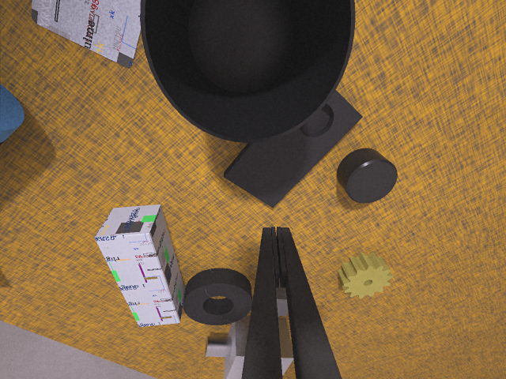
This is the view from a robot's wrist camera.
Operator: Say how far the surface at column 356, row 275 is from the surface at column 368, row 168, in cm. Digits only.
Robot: 12.7
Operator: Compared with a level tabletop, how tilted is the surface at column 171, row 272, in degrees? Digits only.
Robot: 90
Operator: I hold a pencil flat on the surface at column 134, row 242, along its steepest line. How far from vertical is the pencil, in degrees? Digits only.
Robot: 90
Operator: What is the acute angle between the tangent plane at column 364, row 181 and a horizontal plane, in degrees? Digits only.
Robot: 0
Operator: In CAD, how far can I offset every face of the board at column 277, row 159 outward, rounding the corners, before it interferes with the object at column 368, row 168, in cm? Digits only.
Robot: 1.9
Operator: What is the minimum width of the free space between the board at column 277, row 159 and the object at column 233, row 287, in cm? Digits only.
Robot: 9.1
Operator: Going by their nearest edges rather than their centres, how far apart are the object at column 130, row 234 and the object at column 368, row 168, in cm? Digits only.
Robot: 14.9
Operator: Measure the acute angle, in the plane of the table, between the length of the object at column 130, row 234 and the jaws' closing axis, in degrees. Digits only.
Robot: 88
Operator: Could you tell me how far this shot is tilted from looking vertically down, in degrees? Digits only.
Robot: 32
